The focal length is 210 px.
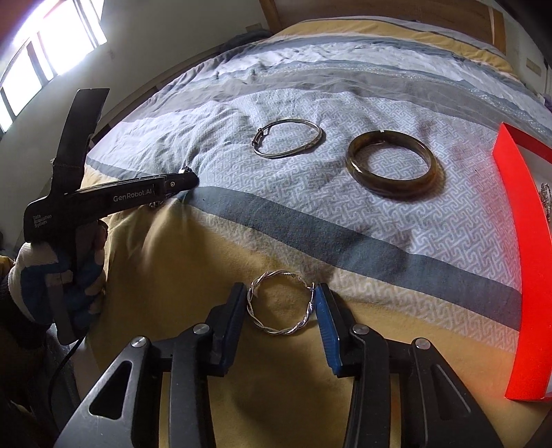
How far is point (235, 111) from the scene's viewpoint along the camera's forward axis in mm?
255

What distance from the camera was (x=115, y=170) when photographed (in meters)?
0.298

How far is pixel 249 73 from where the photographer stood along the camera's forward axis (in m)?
0.396

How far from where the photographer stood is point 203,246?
13.9cm

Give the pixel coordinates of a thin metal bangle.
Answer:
[288, 143]

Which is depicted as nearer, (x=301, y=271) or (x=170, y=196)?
(x=301, y=271)

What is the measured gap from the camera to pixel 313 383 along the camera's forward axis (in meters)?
0.082

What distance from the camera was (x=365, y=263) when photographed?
0.351 feet

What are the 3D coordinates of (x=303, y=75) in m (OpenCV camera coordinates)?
(0.039, -0.280, 0.295)

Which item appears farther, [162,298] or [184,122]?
[184,122]

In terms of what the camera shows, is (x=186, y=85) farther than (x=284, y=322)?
Yes

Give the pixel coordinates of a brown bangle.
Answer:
[391,167]

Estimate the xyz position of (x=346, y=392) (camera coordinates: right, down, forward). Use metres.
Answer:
(0.030, 0.073, 0.075)

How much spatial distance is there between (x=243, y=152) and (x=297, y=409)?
201 mm

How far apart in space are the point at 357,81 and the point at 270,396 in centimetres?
36.6

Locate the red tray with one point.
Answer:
(534,275)

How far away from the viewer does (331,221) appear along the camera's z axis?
125 mm

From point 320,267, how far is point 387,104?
202 millimetres

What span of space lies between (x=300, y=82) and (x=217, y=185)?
0.780 ft

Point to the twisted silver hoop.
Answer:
(281, 305)

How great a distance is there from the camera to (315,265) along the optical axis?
0.375ft
